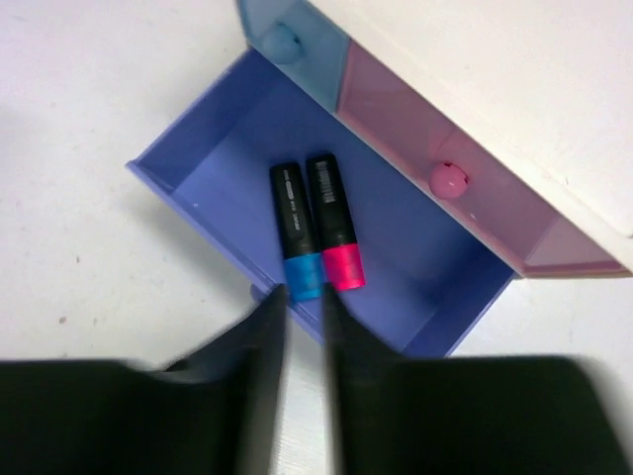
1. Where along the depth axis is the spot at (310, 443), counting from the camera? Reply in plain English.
The spot at (310, 443) lies at roughly 29.4 cm from the camera.
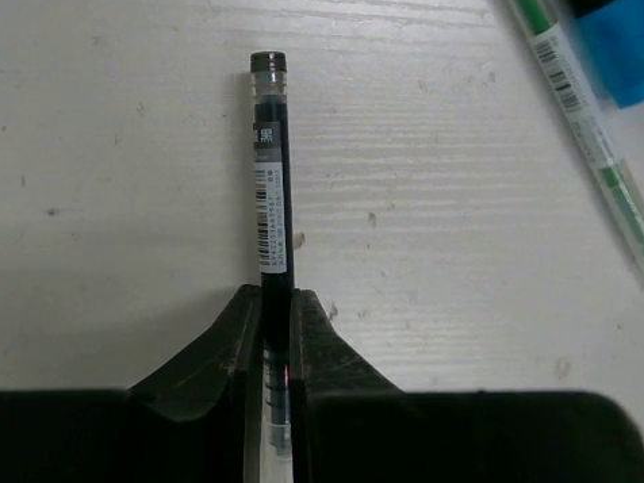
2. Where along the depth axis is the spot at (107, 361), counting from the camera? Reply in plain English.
The spot at (107, 361) lies at roughly 15.6 cm from the camera.
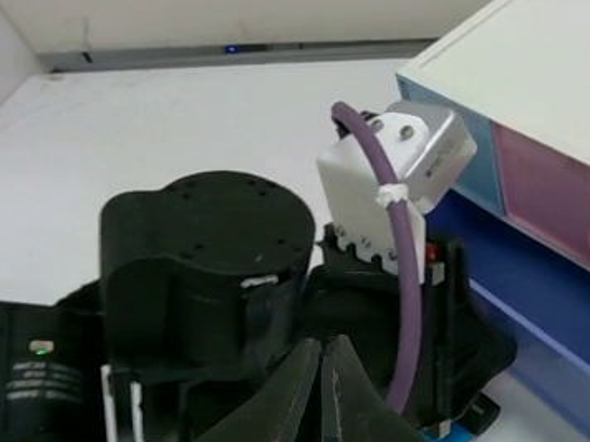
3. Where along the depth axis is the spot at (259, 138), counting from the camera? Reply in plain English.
The spot at (259, 138) lies at roughly 67.0 cm from the camera.
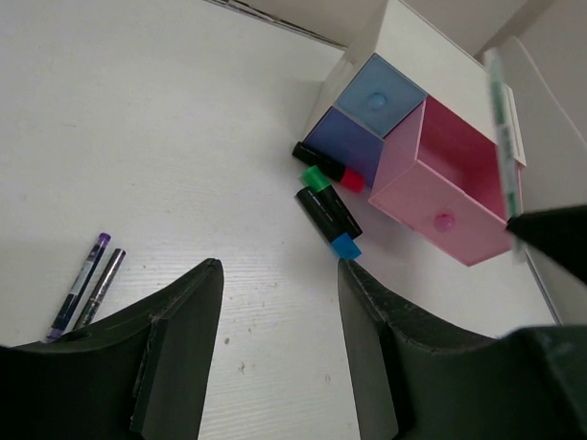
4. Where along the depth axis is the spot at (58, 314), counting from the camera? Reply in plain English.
The spot at (58, 314) lies at roughly 27.7 cm from the camera.
